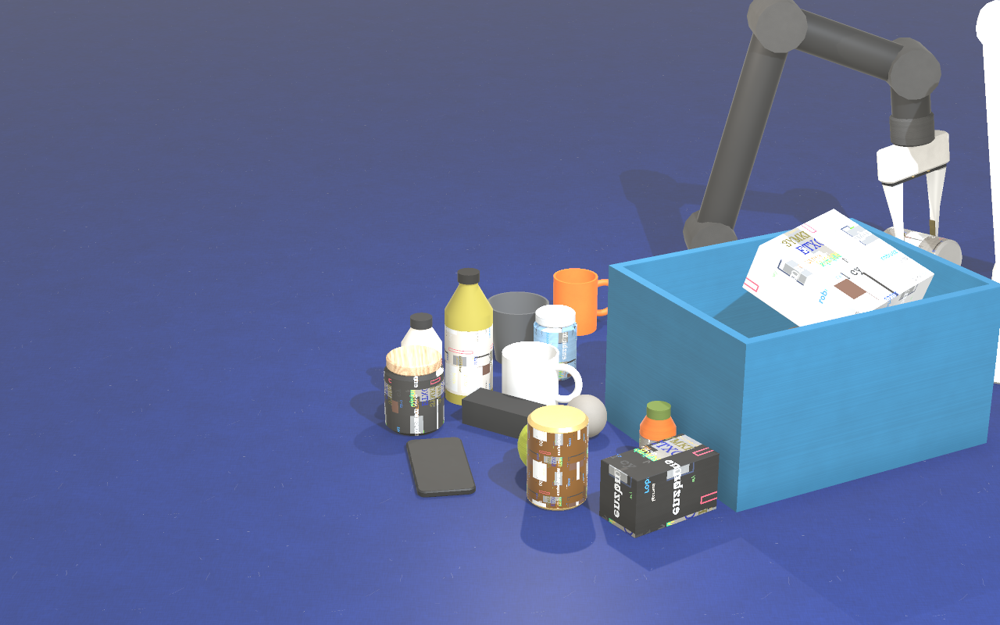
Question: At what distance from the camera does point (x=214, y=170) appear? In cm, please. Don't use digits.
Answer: three hundred forty-three centimetres

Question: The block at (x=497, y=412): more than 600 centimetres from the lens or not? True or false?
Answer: false

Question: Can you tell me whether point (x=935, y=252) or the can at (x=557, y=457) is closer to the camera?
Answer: the can at (x=557, y=457)

